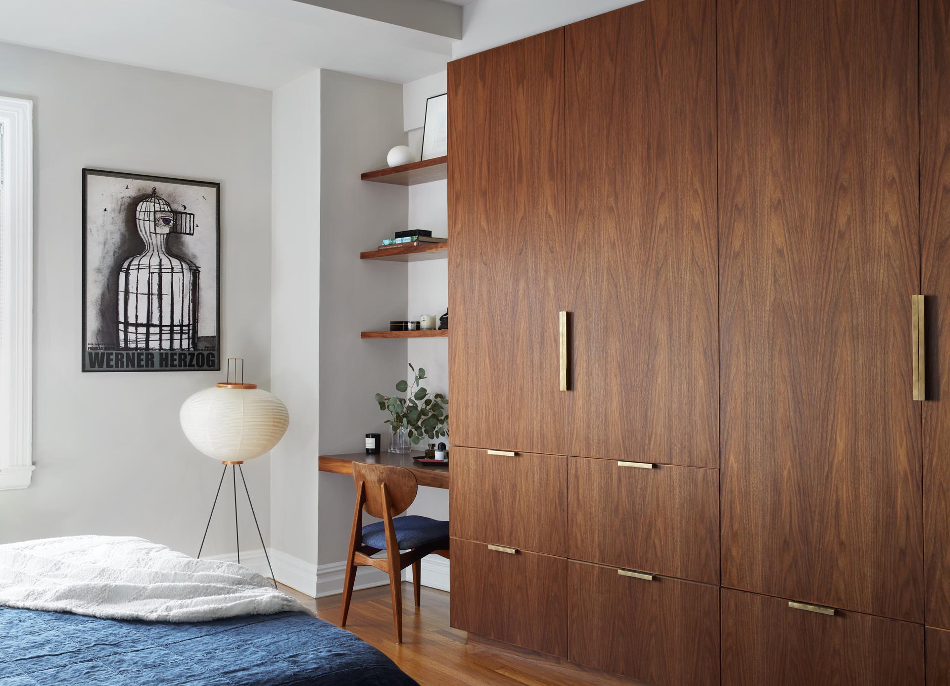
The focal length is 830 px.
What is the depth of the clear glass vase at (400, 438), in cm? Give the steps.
Edge pixels: (402, 426), (402, 454)
Actual size: about 14.3 cm
Apparent size = 454 - 426 = 28 px
Depth = focal length * actual size / apparent size = 830 * 14.3 / 28 = 423.9 cm
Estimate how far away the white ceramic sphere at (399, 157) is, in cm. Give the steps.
Edge pixels: (386, 156), (413, 156)
Actual size: about 13.7 cm
Apparent size = 413 - 386 = 27 px
Depth = focal length * actual size / apparent size = 830 * 13.7 / 27 = 421.1 cm
